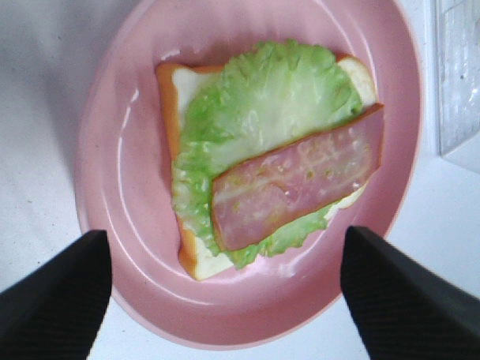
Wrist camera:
Input: What's the left-right separation from the fingertips to the plate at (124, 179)?
Output: Left: 4.8 centimetres.
Input: how far left or right do the fingers have to go to be in line with the bacon
Output: Right: 3.7 centimetres.
Input: Report the depth value at the plate.
Output: 18.8 centimetres.
Input: how far is the lettuce in front of gripper along the direction its pointing
Output: 8.1 centimetres.
Input: How far forward along the approach axis does the bacon sit relative to the gripper's fingertips?
Output: 8.3 centimetres.
Input: How far apart sideways are the gripper tips and the lettuce, and in what direction?
Output: Right: 2.1 centimetres.
Input: Relative to the claw's center line in the wrist camera, how far up or down is the lettuce?
Output: Up: 3.0 centimetres.
